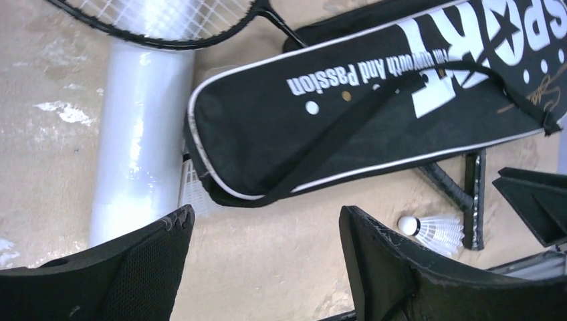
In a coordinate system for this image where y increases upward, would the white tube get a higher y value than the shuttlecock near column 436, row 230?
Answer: yes
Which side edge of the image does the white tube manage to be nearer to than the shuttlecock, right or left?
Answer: left
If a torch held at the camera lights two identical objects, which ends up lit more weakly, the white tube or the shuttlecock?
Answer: the shuttlecock
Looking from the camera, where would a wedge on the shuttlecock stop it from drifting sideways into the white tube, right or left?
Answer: left
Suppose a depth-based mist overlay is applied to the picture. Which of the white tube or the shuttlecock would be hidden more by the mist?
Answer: the shuttlecock
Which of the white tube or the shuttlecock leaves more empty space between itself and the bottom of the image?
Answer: the white tube
